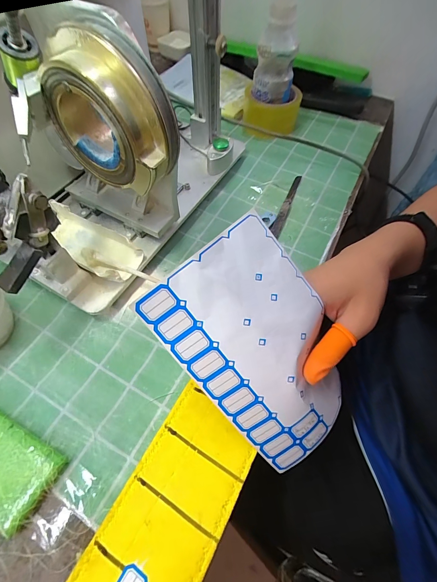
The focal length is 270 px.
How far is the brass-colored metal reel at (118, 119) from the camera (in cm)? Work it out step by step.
Edge pixels: (61, 24), (146, 194)
Real span ≈ 15.5 cm
Span in pixels = √((146 - 61)² + (194 - 24)²) = 190 px
Depth = focal length × real span / span in pixels = 270 × 15.5 / 190 = 22.0 cm
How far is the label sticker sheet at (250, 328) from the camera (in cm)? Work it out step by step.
Edge pixels: (183, 262), (325, 438)
Real span ≈ 18.0 cm
Span in pixels = √((325 - 183)² + (438 - 262)²) = 226 px
Depth = focal length × real span / span in pixels = 270 × 18.0 / 226 = 21.5 cm
